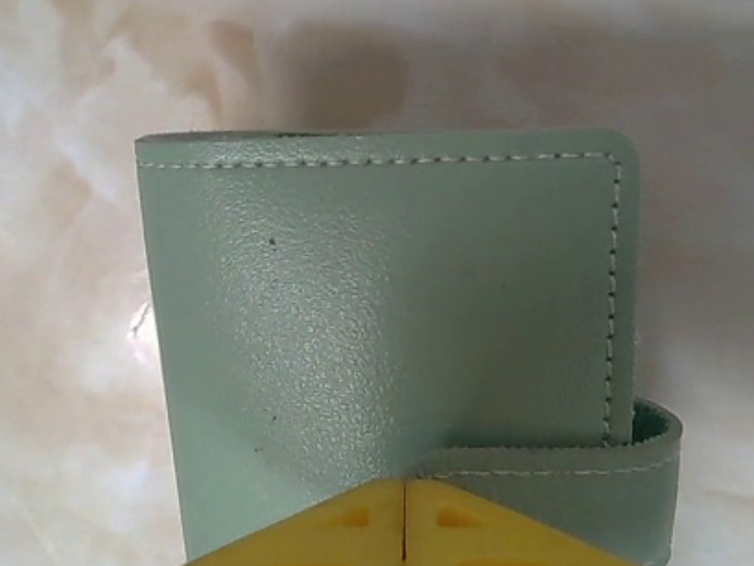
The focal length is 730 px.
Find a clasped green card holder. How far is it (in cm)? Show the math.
Location: (384, 305)
Endpoints: (161, 353), (635, 349)
Apparent size = √((635 − 161)² + (353 − 349)²) = 474 px
Physical size ≈ 6.8 cm
Depth = focal length × physical size / apparent size = 730 × 6.8 / 474 = 10.5 cm
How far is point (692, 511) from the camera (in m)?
0.131
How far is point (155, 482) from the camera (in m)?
0.159
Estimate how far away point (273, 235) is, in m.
0.099
